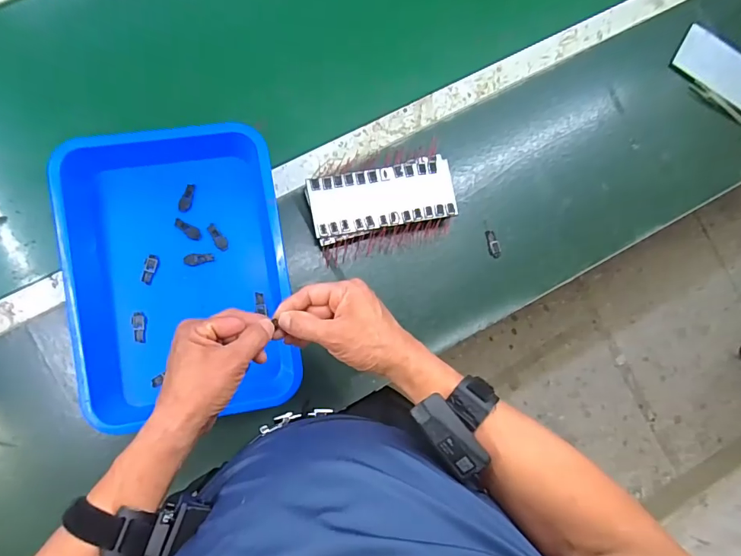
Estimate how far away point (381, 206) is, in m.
0.600
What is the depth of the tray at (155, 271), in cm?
57.0
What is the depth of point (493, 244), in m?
0.644
